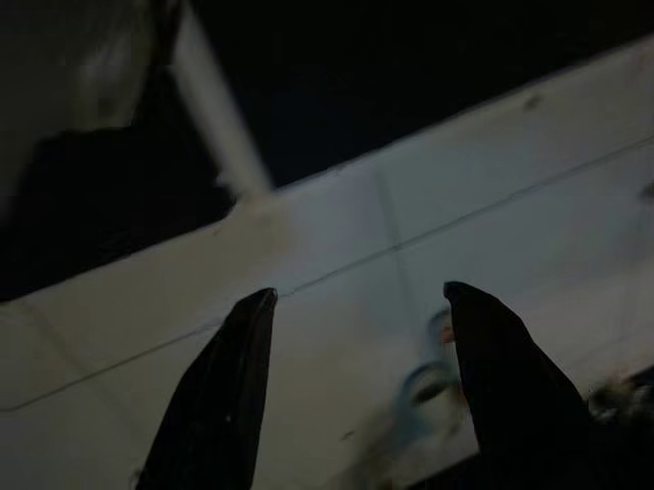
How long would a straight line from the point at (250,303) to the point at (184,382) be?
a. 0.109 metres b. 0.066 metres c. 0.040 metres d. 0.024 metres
d
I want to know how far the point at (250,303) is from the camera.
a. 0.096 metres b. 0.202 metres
a
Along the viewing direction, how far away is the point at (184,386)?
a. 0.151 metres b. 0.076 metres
b
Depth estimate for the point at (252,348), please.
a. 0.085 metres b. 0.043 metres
a
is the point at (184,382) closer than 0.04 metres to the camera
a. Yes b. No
b
